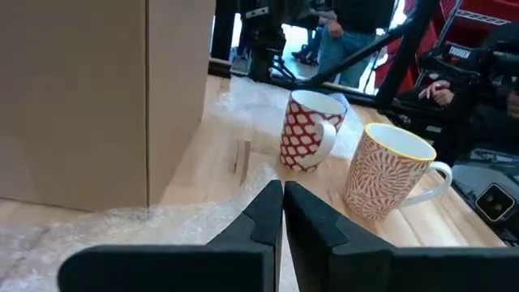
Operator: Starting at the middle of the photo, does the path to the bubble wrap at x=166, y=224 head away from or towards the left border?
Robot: Towards
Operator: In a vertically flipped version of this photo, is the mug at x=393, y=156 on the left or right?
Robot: Right
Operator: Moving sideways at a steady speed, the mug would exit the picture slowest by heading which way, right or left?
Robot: Left
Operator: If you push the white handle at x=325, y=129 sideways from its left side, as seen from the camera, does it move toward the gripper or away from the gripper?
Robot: Away from the gripper
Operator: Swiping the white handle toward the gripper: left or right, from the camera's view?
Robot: Left
